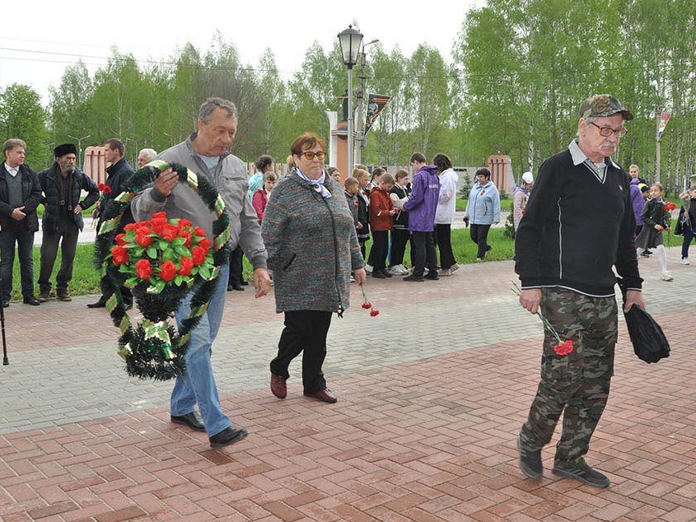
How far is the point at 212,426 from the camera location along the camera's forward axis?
477 cm

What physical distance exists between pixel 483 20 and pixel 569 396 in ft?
147

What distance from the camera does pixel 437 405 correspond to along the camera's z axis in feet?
19.3

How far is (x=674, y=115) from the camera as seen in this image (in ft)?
171

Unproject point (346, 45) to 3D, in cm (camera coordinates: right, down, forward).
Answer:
(-4, -473, 1686)

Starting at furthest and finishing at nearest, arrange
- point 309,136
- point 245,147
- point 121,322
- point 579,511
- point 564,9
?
point 245,147 > point 564,9 > point 309,136 > point 121,322 > point 579,511

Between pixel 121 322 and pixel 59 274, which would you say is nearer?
pixel 121 322

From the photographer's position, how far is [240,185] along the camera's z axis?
5127 mm

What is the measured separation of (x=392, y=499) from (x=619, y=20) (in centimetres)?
5313

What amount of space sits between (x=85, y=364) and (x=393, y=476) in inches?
151

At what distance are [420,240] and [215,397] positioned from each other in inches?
349

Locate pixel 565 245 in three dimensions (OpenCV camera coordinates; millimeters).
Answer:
(1168, -82, 4152)

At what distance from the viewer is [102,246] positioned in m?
4.65

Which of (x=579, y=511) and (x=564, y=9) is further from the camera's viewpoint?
(x=564, y=9)

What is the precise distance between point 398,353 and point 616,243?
378 centimetres

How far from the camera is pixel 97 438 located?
501 centimetres

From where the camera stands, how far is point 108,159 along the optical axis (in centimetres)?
1014

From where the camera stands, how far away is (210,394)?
4.74 metres

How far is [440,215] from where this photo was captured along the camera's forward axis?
13767 millimetres

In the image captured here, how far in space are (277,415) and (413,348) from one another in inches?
104

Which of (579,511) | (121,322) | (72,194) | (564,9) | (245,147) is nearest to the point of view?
(579,511)

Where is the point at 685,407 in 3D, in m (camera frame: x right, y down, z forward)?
(2.54, 1.11, 5.84)
